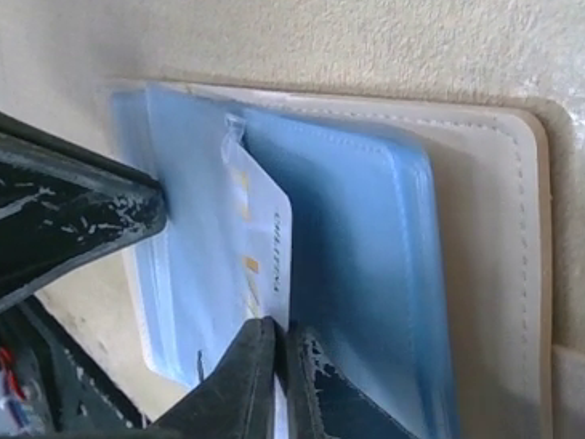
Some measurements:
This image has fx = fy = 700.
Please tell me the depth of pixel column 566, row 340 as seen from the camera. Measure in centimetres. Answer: The distance from the camera to pixel column 566, row 340 is 11.5 cm.
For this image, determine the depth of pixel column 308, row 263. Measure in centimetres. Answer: In this image, the depth of pixel column 308, row 263 is roughly 15.5 cm.
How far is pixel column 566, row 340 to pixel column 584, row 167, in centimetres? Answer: The 3D distance between pixel column 566, row 340 and pixel column 584, row 167 comes to 3.1 cm.
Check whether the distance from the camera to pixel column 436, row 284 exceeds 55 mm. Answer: Yes.
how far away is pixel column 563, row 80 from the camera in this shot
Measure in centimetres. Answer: Along the camera's viewing axis, pixel column 563, row 80 is 9.9 cm out.
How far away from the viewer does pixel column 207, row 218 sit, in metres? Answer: The z-distance from the camera to pixel column 207, row 218 is 0.185 m.
